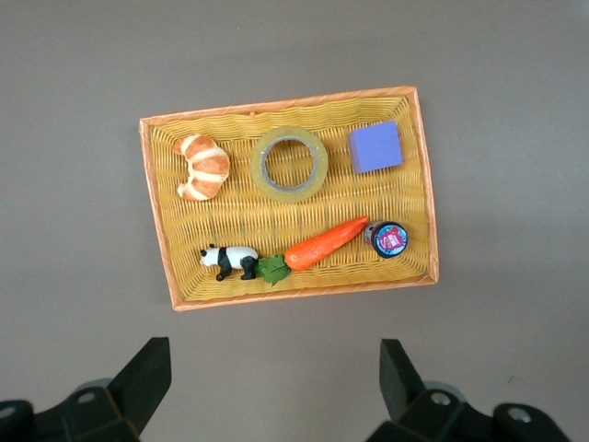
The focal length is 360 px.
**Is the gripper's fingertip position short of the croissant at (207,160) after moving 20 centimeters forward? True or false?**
True.

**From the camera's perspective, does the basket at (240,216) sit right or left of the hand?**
Left.

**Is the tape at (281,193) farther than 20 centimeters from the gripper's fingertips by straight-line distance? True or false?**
True.

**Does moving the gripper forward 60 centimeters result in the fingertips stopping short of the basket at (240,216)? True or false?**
False.

